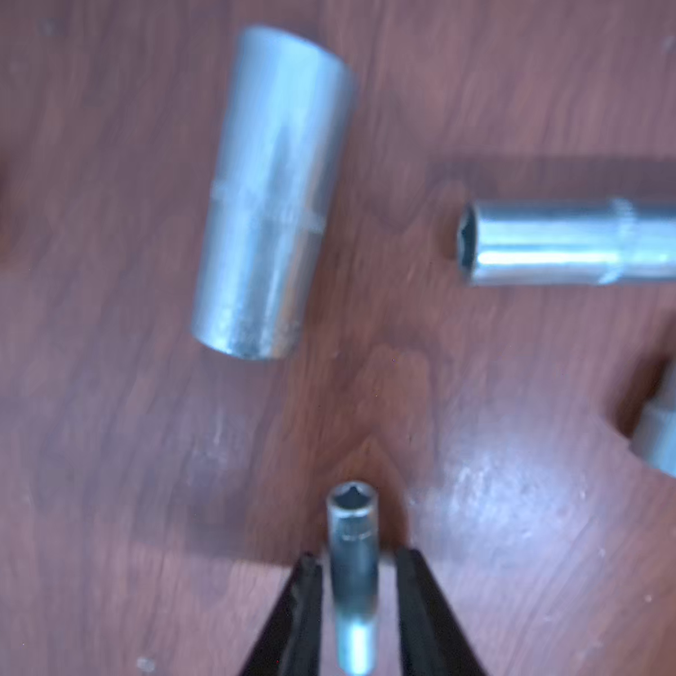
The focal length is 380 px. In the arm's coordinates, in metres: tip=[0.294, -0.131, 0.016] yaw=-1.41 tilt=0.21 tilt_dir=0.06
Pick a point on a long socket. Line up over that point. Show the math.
Long socket: pixel (354, 498)
Where the gripper would land: (364, 560)
Gap right in the image ≈ -0.002 m
Gap up in the image ≈ 0.019 m
Image right, in the arm's axes = (cos(yaw), sin(yaw)) = (cos(-1.41), sin(-1.41)) = (0.160, -0.987)
Image up, in the arm's axes = (-sin(yaw), cos(yaw)) = (0.987, 0.160)
Move = gap right × image right + gap up × image up = -0.002 × (0.160, -0.987) + 0.019 × (0.987, 0.160) = (0.018, 0.005) m
New position = tip + move = (0.294, -0.131) + (0.018, 0.005) = (0.312, -0.126) m
Length of the move = √(0.018² + 0.005²) = 0.019 m
Lined up before moving (within 0.02 m)? 0.019 < 0.02, so yes
